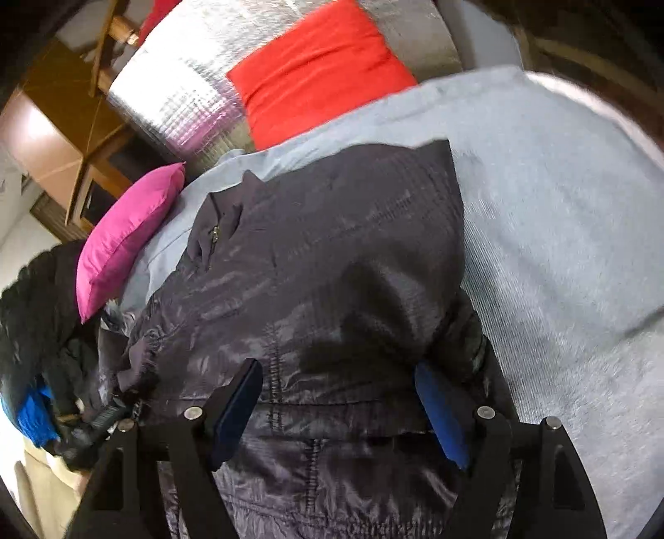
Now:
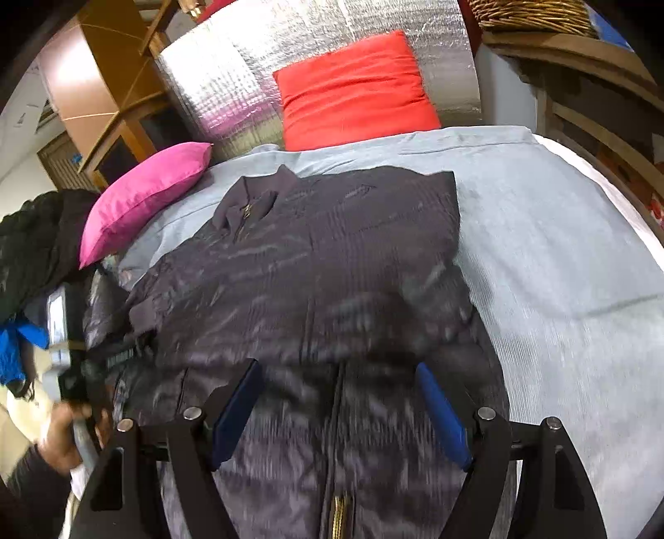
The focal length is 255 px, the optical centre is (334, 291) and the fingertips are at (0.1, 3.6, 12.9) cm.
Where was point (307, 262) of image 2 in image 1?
[272, 289]
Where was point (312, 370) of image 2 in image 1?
[285, 446]
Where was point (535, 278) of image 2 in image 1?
[567, 269]
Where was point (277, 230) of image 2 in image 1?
[243, 251]
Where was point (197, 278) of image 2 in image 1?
[178, 316]
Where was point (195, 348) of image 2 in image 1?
[182, 398]
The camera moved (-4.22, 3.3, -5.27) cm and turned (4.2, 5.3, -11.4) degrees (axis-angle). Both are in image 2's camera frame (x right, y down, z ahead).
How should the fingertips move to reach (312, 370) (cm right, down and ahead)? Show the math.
Same point in image 1: (285, 446)
Lens distortion: too large to triangulate
Depth by eye ≈ 16.7 cm
Right of the camera ≈ -1.5 cm
Down from the camera ≈ 5.4 cm
From the fingertips = (right, down, depth) - fingertips = (-1.5, 5.4, 16.7) - (0.1, 3.6, 12.9) = (-1.6, 1.8, 3.8) cm
If I closed now, would that point be between the fingertips? no
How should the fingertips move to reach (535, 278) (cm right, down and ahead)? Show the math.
Same point in image 1: (567, 269)
Lens distortion: too large to triangulate
Depth by eye ≈ 17.3 cm
Right of the camera ≈ 17.7 cm
Down from the camera ≈ -1.1 cm
From the fingertips = (right, down, depth) - fingertips = (17.7, -1.1, 17.3) - (0.1, 3.6, 12.9) = (17.6, -4.7, 4.4) cm
If I closed now, would that point be between the fingertips? no
